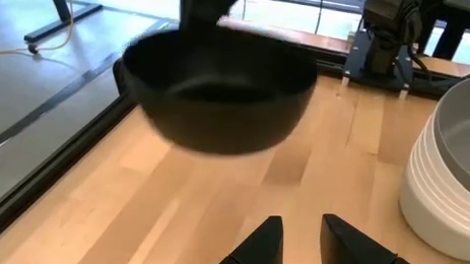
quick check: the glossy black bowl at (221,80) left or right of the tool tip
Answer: It's left for the glossy black bowl at (221,80).
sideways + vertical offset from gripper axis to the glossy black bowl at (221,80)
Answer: You'd move 6.1 centimetres to the left and 3.1 centimetres up.
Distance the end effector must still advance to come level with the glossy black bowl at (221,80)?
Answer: About 25.2 centimetres.
